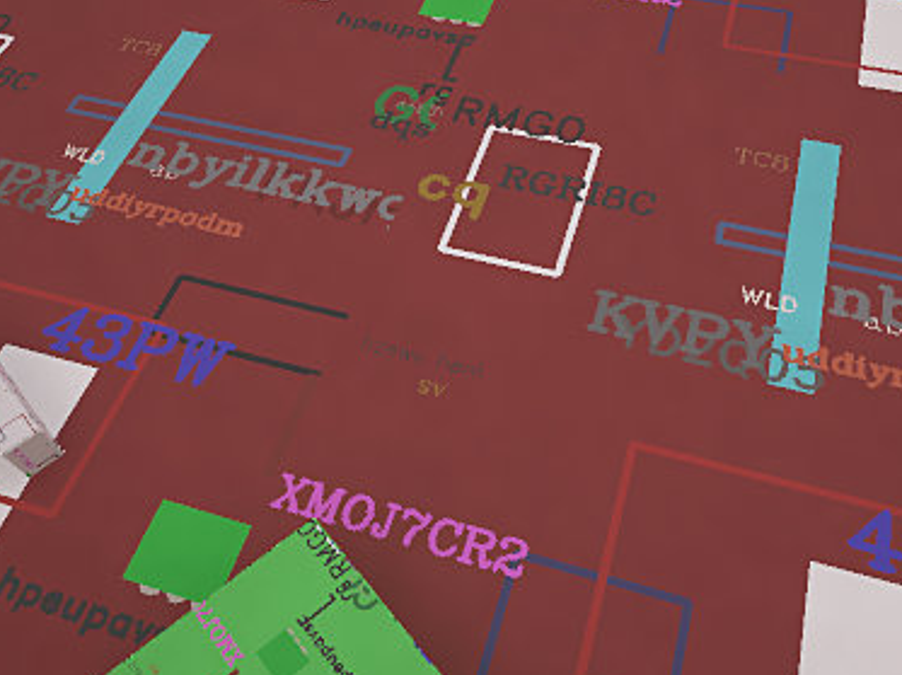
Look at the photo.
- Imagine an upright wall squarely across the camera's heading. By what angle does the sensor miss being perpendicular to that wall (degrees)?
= 34
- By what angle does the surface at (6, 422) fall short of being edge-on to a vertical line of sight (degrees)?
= 90
